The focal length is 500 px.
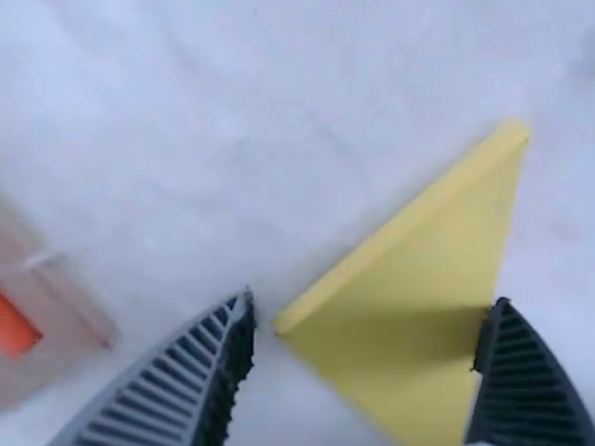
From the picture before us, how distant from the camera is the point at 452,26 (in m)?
0.097

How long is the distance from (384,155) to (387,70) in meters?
0.017

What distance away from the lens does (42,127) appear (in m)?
0.102

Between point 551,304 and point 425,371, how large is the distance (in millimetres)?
33

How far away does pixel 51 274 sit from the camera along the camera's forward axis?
11.2 centimetres

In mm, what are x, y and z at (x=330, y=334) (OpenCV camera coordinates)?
(8, 26, 115)

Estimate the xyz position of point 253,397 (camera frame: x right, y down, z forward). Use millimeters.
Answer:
(-11, 44, 127)

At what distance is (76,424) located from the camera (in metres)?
0.083

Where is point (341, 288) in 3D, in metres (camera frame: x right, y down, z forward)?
(0.010, 0.015, 0.111)

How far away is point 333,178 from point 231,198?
23mm

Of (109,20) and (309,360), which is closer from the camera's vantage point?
(109,20)

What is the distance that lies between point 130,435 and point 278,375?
0.048 metres

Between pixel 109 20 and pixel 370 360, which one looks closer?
pixel 109 20

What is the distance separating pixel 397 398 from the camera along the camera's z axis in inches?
4.83

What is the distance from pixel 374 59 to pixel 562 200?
0.052 metres

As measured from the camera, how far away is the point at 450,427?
12.8 centimetres

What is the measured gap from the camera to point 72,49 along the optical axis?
9.7 cm

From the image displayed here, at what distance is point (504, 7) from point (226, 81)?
0.056m

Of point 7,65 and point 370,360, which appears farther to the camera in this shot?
point 370,360

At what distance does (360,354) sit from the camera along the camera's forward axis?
0.385ft

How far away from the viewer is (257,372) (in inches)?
4.88
